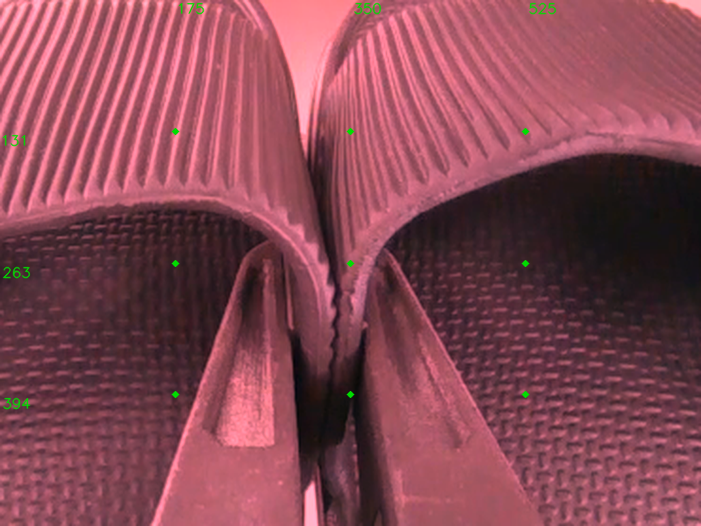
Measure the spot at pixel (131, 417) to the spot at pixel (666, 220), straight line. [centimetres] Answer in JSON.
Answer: {"estimate_cm": 13.0}
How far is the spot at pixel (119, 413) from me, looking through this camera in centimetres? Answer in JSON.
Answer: {"estimate_cm": 12.0}
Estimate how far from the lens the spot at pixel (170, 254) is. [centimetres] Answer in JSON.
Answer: {"estimate_cm": 13.4}
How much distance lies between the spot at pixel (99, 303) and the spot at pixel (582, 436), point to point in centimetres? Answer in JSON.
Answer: {"estimate_cm": 10.6}
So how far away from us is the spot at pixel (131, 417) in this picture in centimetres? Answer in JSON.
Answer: {"estimate_cm": 12.0}
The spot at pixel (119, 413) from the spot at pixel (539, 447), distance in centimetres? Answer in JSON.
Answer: {"estimate_cm": 8.5}
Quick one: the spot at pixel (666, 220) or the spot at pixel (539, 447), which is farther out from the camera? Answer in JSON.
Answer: {"estimate": "spot at pixel (666, 220)"}
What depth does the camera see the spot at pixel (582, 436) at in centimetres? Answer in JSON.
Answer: {"estimate_cm": 13.1}
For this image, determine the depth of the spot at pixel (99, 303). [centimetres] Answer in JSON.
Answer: {"estimate_cm": 13.0}
